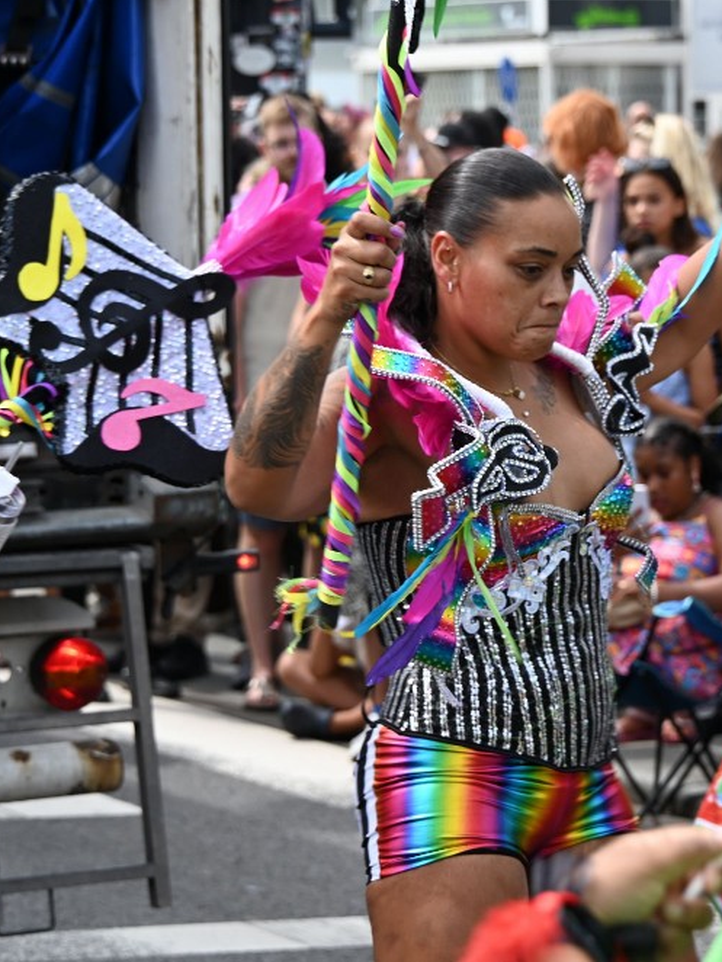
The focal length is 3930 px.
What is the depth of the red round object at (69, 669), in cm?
841.3
